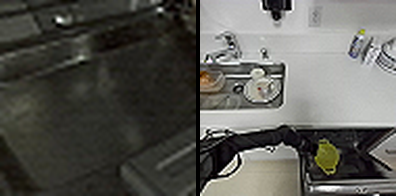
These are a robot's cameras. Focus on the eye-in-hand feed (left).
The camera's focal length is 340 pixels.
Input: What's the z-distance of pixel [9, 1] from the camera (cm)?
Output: Estimated at 71.9 centimeters.
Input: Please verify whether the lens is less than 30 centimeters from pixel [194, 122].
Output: no
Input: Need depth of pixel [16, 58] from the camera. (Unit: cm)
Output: Estimated at 66.0 centimeters.
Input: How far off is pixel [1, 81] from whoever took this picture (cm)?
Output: 63.3 centimeters, roughly.
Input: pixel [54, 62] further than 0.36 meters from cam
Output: yes
